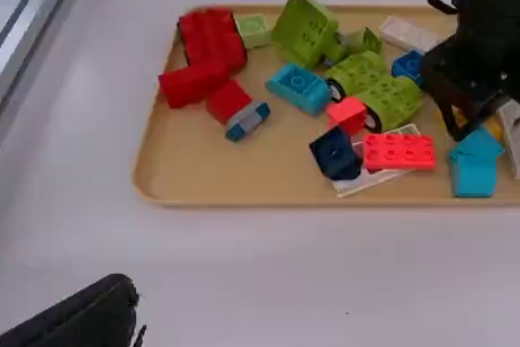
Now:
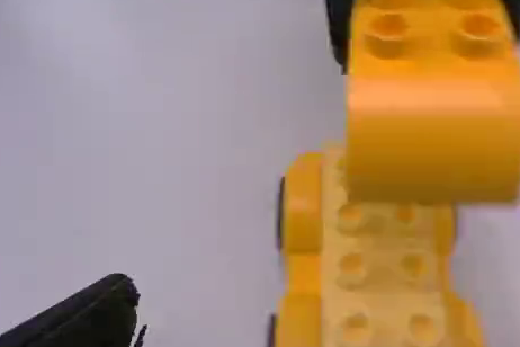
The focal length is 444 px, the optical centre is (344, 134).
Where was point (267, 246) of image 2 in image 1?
out of view
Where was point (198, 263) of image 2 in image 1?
out of view
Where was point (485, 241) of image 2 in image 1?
out of view
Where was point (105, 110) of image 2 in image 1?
out of view
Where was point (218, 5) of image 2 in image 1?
out of view
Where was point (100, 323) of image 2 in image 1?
on the gripper
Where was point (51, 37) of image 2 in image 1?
out of view
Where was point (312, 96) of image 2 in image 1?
out of view
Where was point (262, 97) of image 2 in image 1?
out of view
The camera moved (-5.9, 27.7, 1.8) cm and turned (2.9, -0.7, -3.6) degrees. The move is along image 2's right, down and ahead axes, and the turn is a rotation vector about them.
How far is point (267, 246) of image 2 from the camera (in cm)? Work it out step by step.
In image 1: out of view, so can't triangulate
Depth ≈ 16.3 cm
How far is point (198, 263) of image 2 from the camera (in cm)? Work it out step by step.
In image 1: out of view, so can't triangulate
Depth ≈ 15.7 cm
